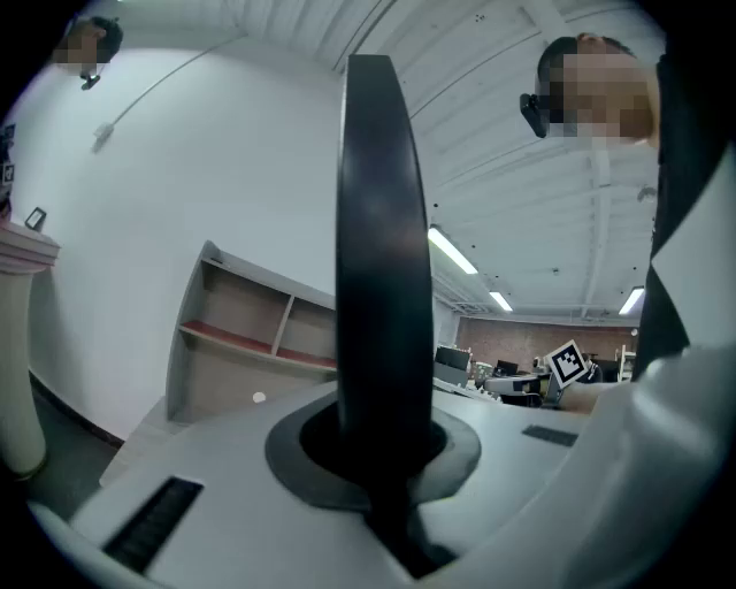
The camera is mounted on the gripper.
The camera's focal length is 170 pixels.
From the camera's point of view, is the spot at 512,259 or the spot at 484,189 farther away?

the spot at 512,259

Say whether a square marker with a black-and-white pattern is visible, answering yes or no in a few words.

Yes, one is visible.

Between the spot at 223,259 and the shelf located at 253,335, how far is it? Round it.

about 1 ft

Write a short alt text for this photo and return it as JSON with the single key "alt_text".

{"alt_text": "Fisheye view past a tall black upright piece on a grey base, with an empty shelf unit by a white wall and two people with blurred faces."}

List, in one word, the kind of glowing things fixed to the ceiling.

Lights

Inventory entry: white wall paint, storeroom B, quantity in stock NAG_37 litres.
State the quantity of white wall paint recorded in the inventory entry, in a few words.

NAG_37 litres

Which has the lower depth value, the spot at 501,288 or the shelf located at 253,335?

the shelf located at 253,335

From this vantage point, how far off is the spot at 477,280? Round it.

about 10 ft

